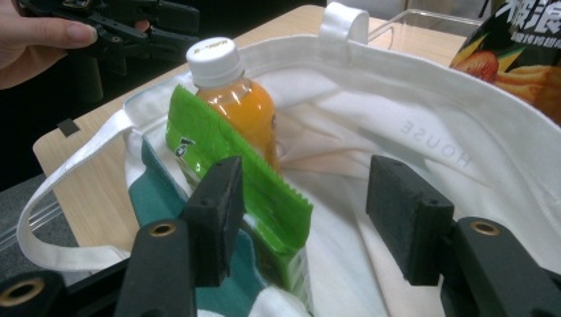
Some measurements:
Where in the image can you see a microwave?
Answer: not found
